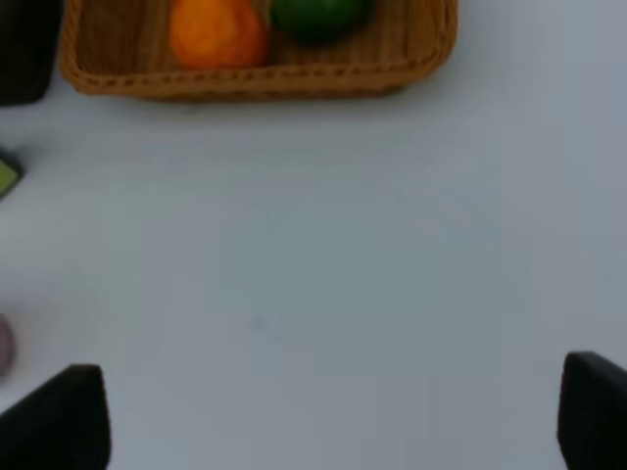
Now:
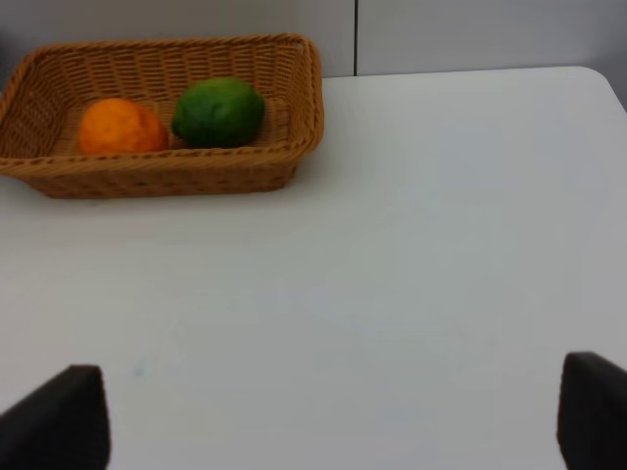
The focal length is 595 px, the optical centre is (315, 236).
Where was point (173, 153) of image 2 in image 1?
[279, 71]
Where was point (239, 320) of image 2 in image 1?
[354, 265]
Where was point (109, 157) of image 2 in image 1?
[207, 75]
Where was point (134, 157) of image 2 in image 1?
[235, 75]
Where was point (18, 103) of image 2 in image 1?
out of view
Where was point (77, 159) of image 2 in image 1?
[173, 77]
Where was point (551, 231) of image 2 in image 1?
out of view
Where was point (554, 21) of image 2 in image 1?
out of view
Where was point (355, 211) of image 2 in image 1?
[483, 127]
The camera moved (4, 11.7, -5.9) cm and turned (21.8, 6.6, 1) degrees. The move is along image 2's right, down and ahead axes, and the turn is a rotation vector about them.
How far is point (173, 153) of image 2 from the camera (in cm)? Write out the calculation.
In image 1: (279, 71)
Lens distortion: small
With the camera's turn undone = (279, 71) rotated by (-21.8, -6.6, -1) degrees = (210, 303)
Shift in y = 303 − 153 = 150 px
Pixels from centre = 303 − 236 = 67 px
Depth = (focal length × move down − pixels from centre × move ahead) ÷ shift = (595 × 11.7 − 67 × (-5.9)) ÷ 150 = (6961.5 − (-395.3)) ÷ 150 = 7356.8 ÷ 150 = 49.0 cm
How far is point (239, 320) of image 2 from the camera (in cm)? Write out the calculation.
In image 1: (354, 265)
Lens distortion: small
With the camera's turn undone = (354, 265) rotated by (-21.8, -6.6, -1) degrees = (288, 508)
Shift in y = 508 − 320 = 188 px
Pixels from centre = 508 − 236 = 272 px
Depth = (focal length × move down − pixels from centre × move ahead) ÷ shift = (595 × 11.7 − 272 × (-5.9)) ÷ 188 = (6961.5 − (-1604.8)) ÷ 188 = 8566.3 ÷ 188 = 45.6 cm
